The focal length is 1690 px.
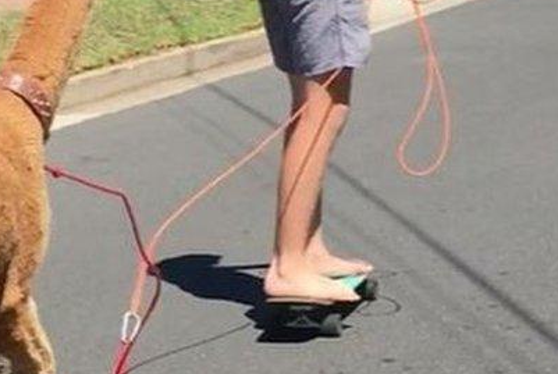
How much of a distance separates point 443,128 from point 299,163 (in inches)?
153

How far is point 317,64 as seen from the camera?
5682mm

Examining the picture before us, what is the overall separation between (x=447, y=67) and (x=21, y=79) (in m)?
7.89

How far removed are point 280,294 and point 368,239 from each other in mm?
1481

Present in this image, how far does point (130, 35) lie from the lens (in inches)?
479

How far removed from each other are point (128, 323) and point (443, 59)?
7412 mm

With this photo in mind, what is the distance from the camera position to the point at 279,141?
9599mm

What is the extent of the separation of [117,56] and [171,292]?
5.19m

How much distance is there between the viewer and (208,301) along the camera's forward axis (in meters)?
6.45

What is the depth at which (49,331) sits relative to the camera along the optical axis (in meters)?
6.08

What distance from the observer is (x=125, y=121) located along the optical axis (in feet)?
33.2

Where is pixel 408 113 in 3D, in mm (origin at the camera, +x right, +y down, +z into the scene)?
(771, -440, 10093)

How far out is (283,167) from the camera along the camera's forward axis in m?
5.86

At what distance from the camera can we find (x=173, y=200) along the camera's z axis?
8032 millimetres

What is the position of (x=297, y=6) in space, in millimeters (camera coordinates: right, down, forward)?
(61, -605, 5641)

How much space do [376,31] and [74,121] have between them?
13.8ft

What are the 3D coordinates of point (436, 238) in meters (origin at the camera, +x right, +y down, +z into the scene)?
(0.67, 0.22, 7.22)

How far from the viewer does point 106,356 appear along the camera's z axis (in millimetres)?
5819
